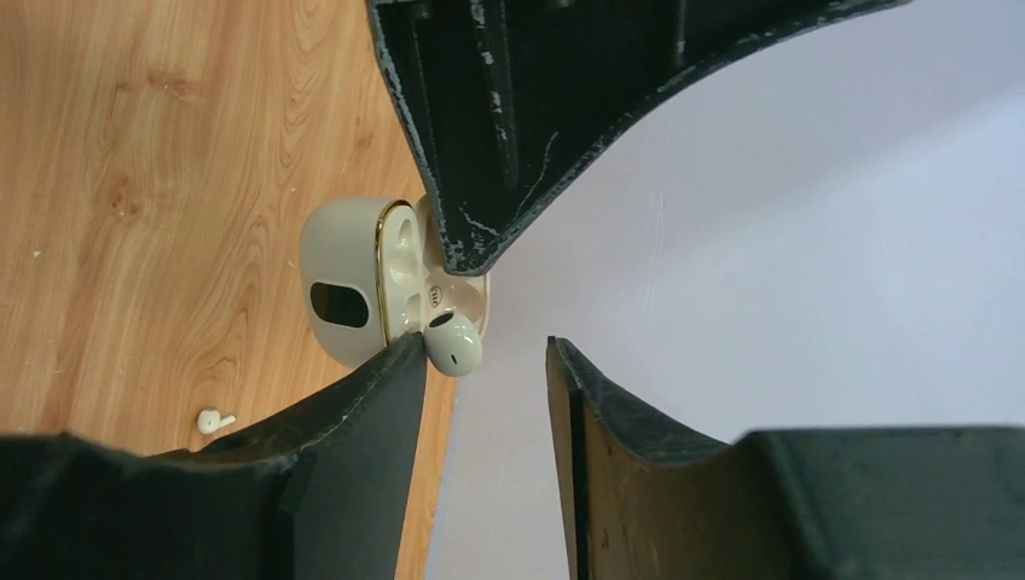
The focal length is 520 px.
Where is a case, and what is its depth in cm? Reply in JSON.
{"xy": [345, 284], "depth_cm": 13.7}
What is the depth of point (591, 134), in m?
0.12
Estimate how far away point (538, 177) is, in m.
0.13
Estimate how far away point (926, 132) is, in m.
0.50
